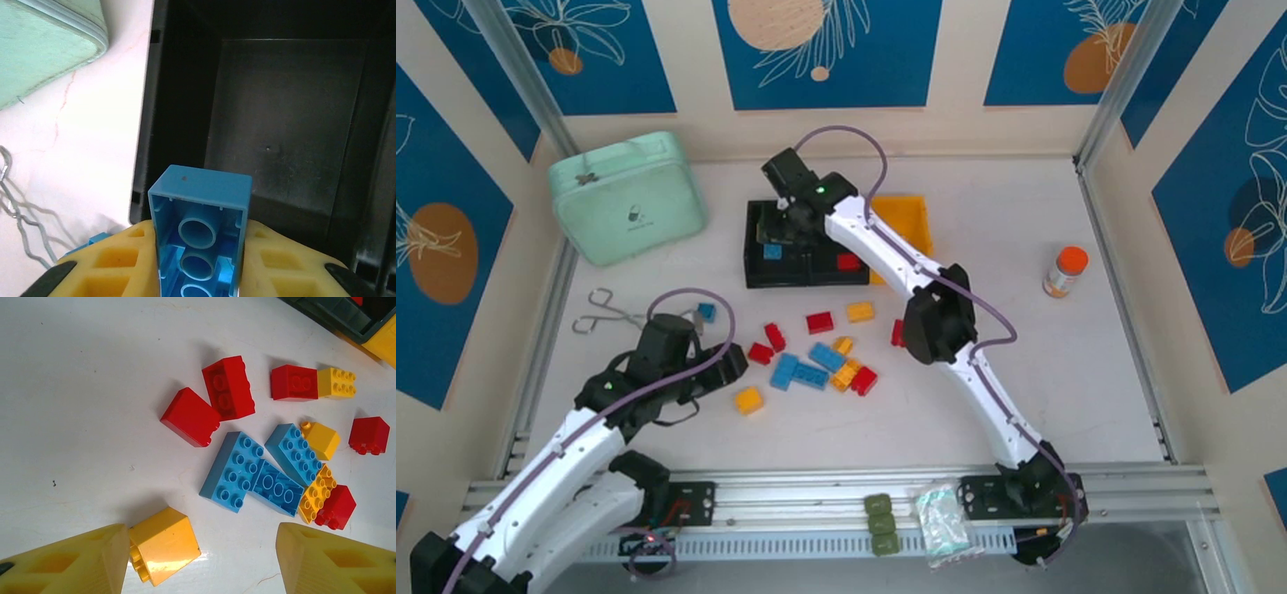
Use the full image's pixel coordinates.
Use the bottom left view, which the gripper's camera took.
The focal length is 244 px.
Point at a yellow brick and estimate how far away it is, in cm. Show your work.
Pixel: (164, 545)
Endpoints: (131, 563), (192, 529)
Size in the image = √((192 − 131)² + (563 − 529)²) = 70 px
Physical size ≈ 4.5 cm
Depth = focal length × physical size ÷ size in the image = 244 × 4.5 ÷ 70 = 15.7 cm
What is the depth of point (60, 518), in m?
0.156
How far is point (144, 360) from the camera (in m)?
0.184
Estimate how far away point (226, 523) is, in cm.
22.2
